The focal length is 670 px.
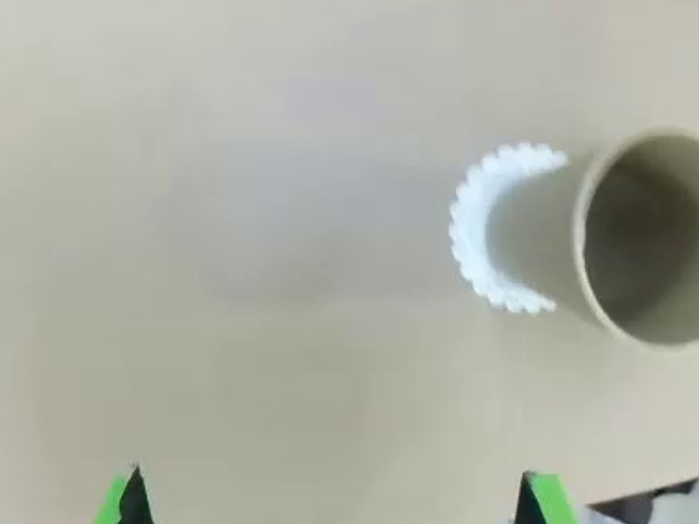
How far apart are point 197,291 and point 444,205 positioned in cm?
15.3

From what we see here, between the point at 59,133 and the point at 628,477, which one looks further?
the point at 628,477

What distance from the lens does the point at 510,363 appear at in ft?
1.304

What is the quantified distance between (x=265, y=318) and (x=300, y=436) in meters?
0.075

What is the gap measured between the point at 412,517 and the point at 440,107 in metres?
0.255

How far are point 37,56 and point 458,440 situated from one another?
0.353 meters

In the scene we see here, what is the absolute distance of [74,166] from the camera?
1.212 feet

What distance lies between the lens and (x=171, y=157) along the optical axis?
37.4 centimetres

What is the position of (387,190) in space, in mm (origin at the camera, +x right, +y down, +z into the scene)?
(22, -42, 384)

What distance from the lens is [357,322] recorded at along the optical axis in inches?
15.31

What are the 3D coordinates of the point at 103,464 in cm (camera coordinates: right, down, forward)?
(-15.4, 12.6, 38.3)

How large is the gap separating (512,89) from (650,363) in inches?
7.80

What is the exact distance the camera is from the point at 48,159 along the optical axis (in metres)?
0.368

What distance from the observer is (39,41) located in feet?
1.187

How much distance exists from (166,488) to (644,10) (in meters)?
0.437

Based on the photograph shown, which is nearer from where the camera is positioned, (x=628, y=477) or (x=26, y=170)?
(x=26, y=170)

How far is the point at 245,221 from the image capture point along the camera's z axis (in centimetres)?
38.0

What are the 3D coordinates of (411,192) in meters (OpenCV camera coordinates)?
(0.036, -0.041, 0.386)

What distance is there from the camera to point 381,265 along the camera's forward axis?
387 mm

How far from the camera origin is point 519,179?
0.384m

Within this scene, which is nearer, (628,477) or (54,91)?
(54,91)
